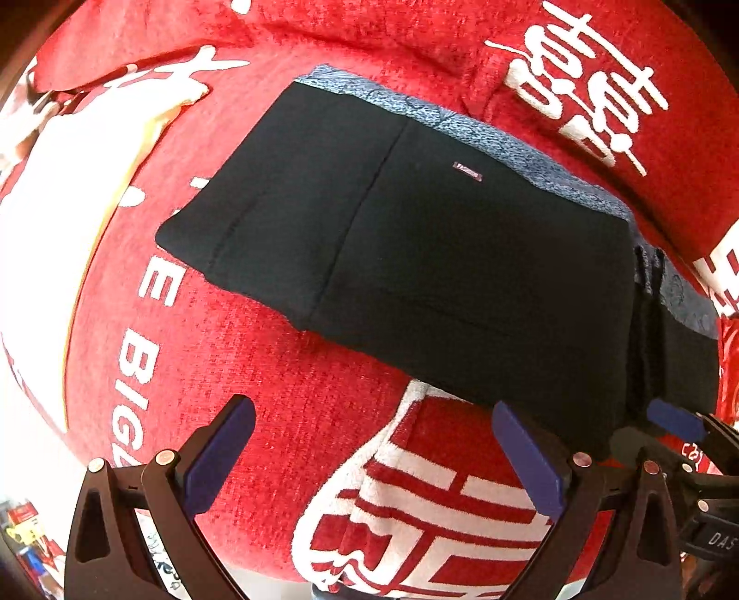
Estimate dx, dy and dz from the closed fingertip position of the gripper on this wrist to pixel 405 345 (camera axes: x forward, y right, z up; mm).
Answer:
(43, 21, 16)

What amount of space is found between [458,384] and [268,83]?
1.099 ft

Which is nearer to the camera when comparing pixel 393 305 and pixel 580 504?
pixel 580 504

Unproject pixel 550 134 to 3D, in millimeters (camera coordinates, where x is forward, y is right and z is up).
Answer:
(244, 219, 221)

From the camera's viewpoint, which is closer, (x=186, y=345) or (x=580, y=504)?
(x=580, y=504)

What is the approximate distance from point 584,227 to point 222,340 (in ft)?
1.085

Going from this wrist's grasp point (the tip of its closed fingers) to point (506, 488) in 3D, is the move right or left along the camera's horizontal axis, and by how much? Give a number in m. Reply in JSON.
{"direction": "right", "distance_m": 0.109}

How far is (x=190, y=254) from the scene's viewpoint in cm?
15.3

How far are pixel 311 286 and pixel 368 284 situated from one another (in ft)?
0.113

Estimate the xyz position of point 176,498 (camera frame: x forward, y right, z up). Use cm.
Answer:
(4.7, -4.9, -4.6)

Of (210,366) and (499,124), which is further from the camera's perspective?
(499,124)

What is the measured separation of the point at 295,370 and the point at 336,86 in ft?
0.807

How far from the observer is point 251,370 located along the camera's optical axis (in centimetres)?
18.9

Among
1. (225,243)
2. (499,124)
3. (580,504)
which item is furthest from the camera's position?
(499,124)

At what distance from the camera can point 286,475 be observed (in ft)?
0.616

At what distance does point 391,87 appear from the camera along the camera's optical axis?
0.827ft

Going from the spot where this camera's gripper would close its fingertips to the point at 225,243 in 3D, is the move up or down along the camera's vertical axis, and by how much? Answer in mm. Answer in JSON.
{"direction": "up", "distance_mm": 79}

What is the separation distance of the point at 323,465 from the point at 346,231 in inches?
6.76

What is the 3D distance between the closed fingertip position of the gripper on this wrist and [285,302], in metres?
0.075

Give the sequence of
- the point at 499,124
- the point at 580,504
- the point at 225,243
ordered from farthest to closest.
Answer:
the point at 499,124, the point at 225,243, the point at 580,504

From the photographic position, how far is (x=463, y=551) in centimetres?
16.9

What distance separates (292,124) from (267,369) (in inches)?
7.56

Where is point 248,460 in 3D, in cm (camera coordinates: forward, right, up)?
(18.2, -9.4, -11.1)

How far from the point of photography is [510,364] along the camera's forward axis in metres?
0.177

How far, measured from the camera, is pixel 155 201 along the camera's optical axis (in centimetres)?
18.7

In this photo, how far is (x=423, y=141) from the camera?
0.204m

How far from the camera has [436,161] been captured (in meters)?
0.205
